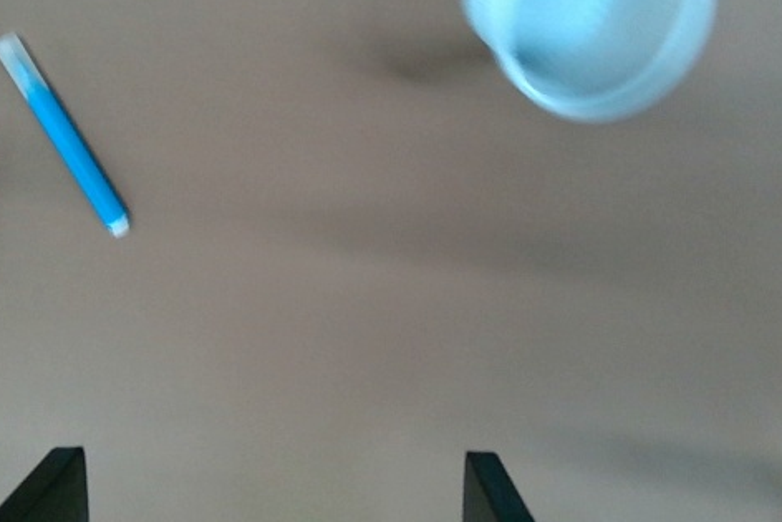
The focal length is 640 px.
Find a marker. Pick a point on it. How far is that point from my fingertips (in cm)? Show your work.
Where the fingertips would meet: at (283, 466), depth ~ 16.4 cm
Marker: at (10, 48), depth ~ 37.5 cm
Forward = object depth - fingertip depth = 37.5 - 16.4 = 21.1 cm
Right of the fingertips ~ -17.4 cm
Down from the fingertips ~ -16.8 cm
Straight-line distance = sqrt(forward**2 + right**2 + down**2) = sqrt(21.1**2 + (-17.4)**2 + (-16.8)**2) = 32.1 cm
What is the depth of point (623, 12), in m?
0.343
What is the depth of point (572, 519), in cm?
56.1
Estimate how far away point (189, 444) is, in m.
0.518
